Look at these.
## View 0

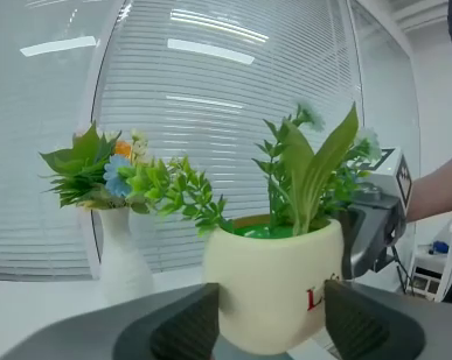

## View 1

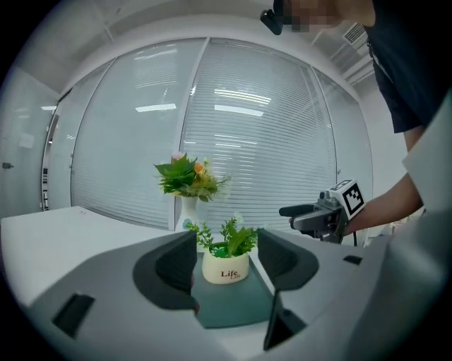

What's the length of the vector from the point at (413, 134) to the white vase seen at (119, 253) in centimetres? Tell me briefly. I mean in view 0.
Estimated: 185.0cm.

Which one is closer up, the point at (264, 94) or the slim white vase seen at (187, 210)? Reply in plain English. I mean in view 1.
The slim white vase seen at (187, 210), by the look of it.

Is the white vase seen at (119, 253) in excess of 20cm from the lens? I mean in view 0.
yes

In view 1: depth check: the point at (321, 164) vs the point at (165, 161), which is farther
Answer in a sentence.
I think the point at (321, 164).

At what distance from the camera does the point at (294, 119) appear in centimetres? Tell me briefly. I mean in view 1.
Roughly 55.1cm from the viewpoint.

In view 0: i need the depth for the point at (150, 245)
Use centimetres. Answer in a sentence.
The point at (150, 245) sits about 46.4cm away.

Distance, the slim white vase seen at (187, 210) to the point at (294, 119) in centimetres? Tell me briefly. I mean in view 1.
Best guess: 77.8cm.

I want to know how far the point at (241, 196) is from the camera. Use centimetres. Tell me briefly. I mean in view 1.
Maybe 51.9cm.

